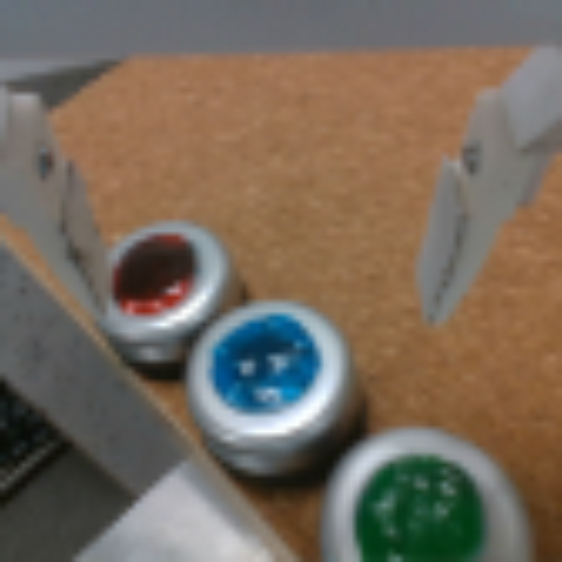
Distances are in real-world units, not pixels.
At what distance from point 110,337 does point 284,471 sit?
101 mm

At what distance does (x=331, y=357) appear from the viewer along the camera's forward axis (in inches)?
10.73

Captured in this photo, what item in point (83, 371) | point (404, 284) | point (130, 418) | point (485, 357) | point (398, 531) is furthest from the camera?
point (130, 418)

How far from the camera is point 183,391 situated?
0.324m

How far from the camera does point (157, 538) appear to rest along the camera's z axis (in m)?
0.734

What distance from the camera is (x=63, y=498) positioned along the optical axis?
173.8cm

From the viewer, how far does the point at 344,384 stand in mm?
268

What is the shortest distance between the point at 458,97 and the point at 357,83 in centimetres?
6.3

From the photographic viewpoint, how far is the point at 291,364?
10.56 inches

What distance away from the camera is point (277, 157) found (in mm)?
408

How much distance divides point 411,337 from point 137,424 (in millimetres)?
1280

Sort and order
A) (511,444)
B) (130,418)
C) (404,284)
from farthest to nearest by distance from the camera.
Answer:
(130,418) > (404,284) > (511,444)

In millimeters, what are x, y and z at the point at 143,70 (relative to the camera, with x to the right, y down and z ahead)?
(-101, -148, 494)

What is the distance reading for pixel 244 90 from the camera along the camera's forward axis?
0.453 metres

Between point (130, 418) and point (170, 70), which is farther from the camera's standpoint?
point (130, 418)

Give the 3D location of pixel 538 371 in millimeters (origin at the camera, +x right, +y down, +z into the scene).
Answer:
(103, 37, 291)

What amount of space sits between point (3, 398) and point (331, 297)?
5.107 feet

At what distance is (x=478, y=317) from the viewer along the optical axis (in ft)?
1.026

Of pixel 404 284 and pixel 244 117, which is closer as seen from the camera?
pixel 404 284

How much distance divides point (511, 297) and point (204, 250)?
140 mm

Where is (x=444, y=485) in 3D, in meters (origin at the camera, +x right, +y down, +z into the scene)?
(0.050, 0.066, 0.228)

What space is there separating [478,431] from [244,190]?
0.621ft
